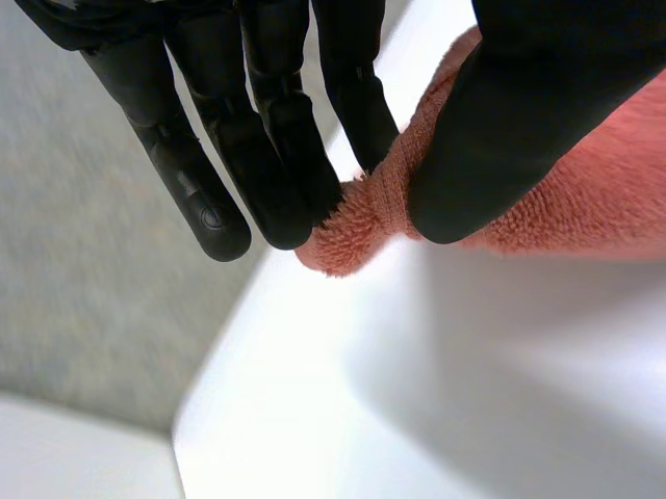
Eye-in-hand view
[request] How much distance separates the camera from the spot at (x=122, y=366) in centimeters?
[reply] Roughly 52.3 centimeters from the viewpoint.
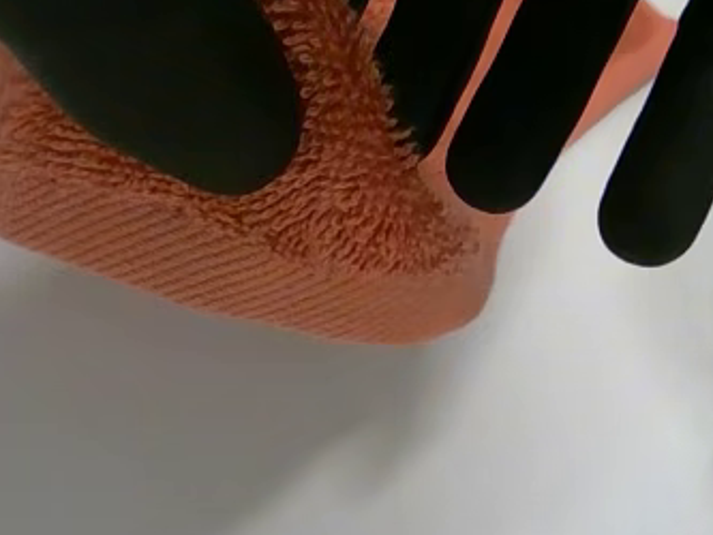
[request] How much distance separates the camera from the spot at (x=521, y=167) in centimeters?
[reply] Roughly 12.5 centimeters from the viewpoint.
